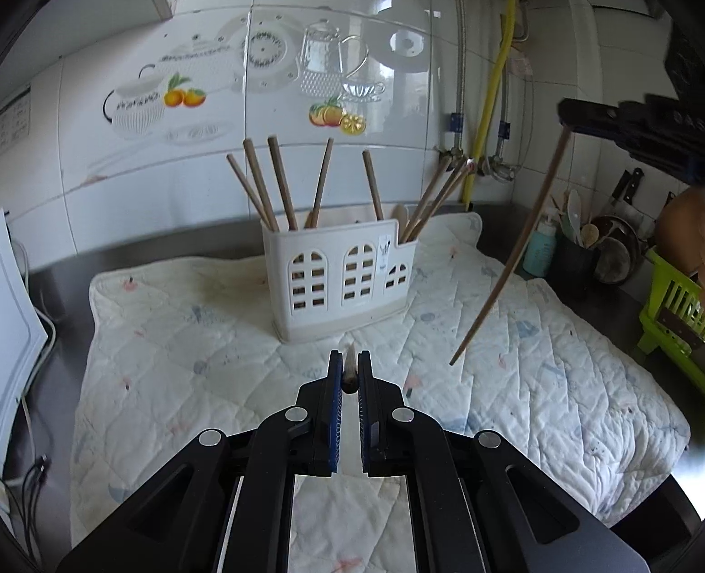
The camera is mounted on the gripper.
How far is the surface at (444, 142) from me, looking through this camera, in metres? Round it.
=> 0.49 meters
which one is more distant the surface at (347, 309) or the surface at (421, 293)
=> The surface at (421, 293)
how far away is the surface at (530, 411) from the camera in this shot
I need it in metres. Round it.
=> 0.24 meters
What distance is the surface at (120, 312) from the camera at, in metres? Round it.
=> 0.33 meters
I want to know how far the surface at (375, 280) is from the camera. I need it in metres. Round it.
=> 0.35 meters
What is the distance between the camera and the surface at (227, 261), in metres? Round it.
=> 0.39 meters
